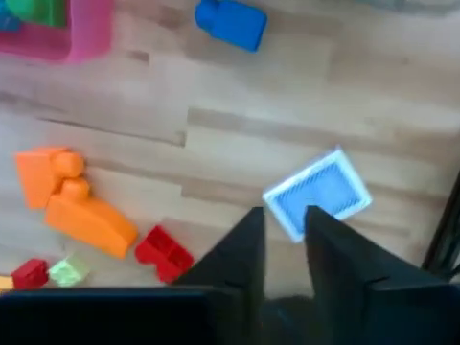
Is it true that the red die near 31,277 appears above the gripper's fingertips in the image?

no

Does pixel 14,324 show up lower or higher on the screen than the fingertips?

lower

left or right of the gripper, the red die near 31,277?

left

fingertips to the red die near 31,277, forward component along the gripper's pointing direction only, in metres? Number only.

0.209

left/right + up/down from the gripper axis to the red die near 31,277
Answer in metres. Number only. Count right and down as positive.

-0.290, 0.195

